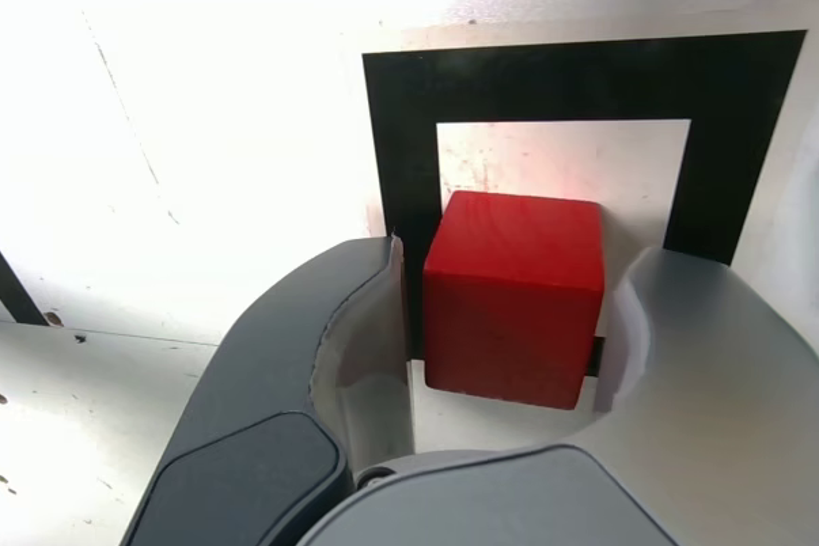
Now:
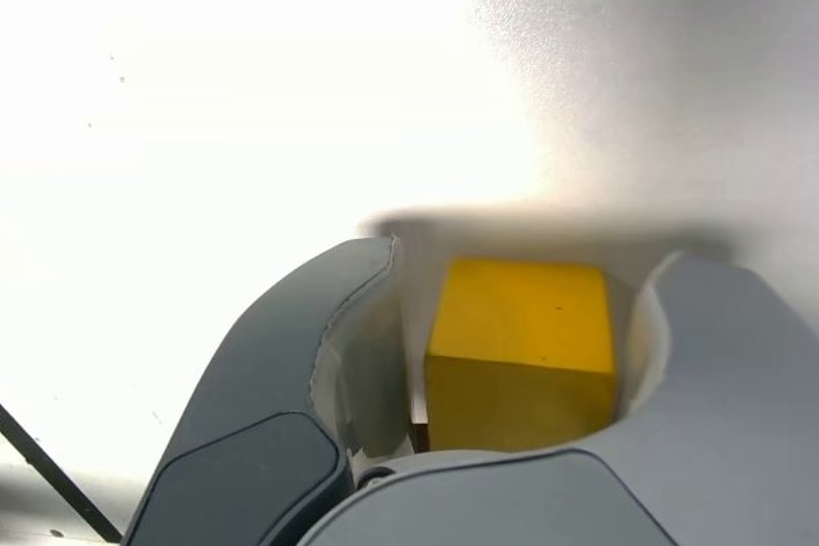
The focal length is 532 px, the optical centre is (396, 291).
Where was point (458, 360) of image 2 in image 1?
moved
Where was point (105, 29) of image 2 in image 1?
out of view
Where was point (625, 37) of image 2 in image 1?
out of view
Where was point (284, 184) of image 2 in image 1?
out of view
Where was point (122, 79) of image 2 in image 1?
out of view
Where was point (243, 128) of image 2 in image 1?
out of view
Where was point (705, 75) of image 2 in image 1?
out of view
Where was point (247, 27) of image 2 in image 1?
out of view
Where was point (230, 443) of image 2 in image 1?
on the gripper
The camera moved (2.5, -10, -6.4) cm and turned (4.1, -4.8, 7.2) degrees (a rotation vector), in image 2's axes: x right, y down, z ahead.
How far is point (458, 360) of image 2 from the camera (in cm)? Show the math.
Same point in image 1: it moved, so can't triangulate
Depth ≈ 11.4 cm
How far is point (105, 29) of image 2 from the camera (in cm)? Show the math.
Same point in image 1: out of view, so can't triangulate
Depth ≈ 13.1 cm
